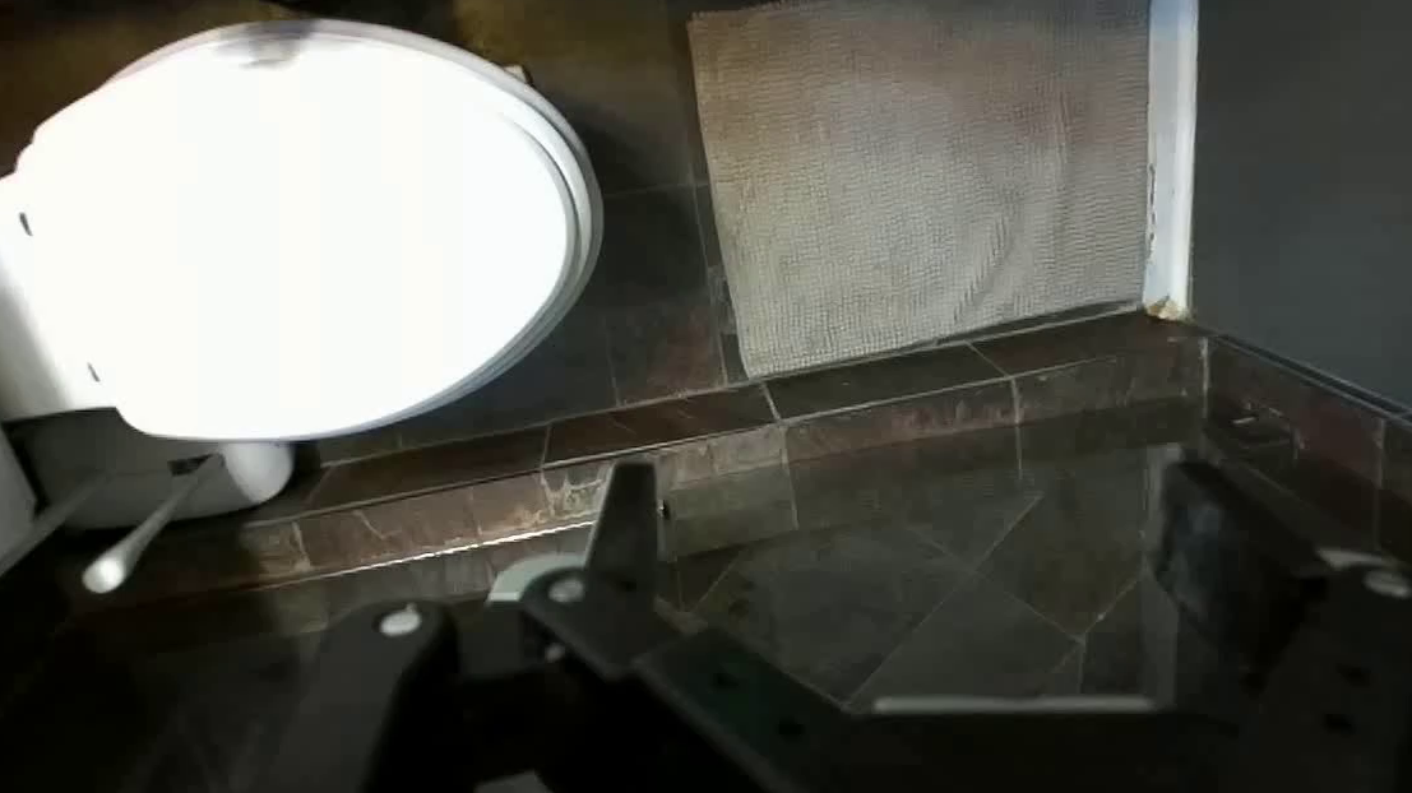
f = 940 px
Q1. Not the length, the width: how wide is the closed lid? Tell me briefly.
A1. 36.2 cm or so.

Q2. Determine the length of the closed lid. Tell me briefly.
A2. around 51.4 cm

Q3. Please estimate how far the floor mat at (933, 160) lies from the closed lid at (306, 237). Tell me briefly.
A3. 78.3 cm or so.

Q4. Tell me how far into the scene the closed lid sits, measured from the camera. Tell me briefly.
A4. Around 81.2 cm.

